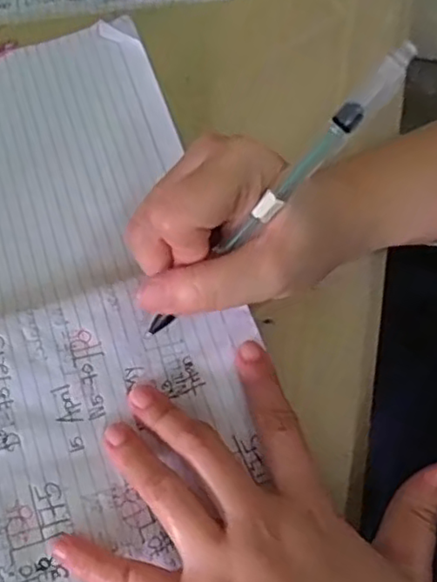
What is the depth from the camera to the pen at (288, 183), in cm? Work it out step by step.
Edges: (415, 48), (150, 335)
Physical size parallel to the image plane ≈ 16.3 cm
Size in the image = √((415 − 150)² + (335 − 48)²) = 391 px
Focal length ≈ 650 px
Depth = focal length × physical size ÷ size in the image = 650 × 16.3 ÷ 391 = 27.1 cm
